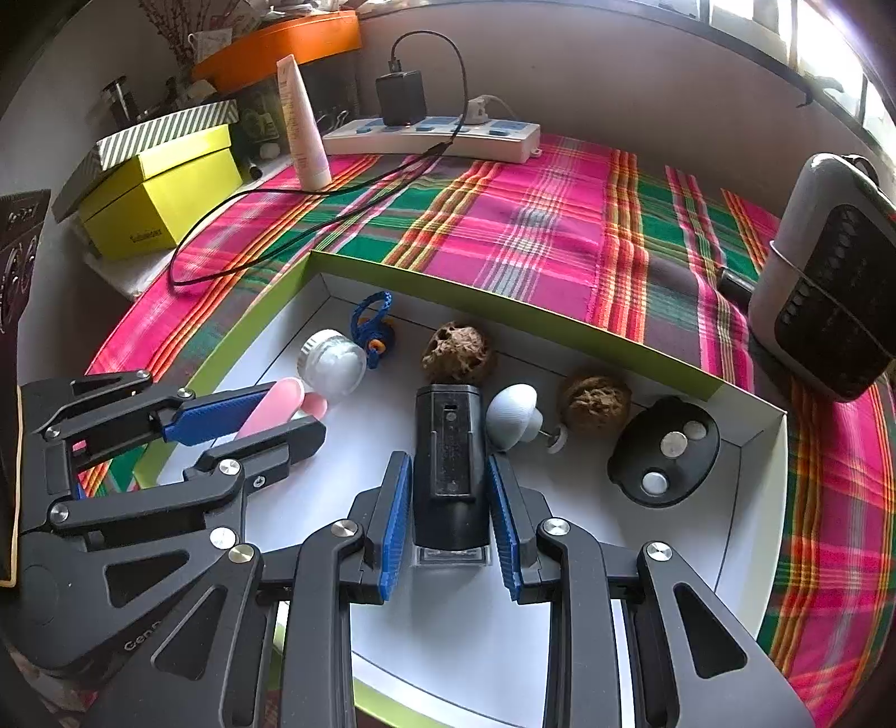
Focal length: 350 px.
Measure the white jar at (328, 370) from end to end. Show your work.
Actual span ≈ 2.8 cm
Edge pixels: (316, 395), (345, 336)
Apparent span = sqrt((345 - 316)^2 + (395 - 336)^2) = 66 px
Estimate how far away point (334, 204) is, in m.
0.263
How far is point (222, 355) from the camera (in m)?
0.137
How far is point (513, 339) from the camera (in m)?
0.144
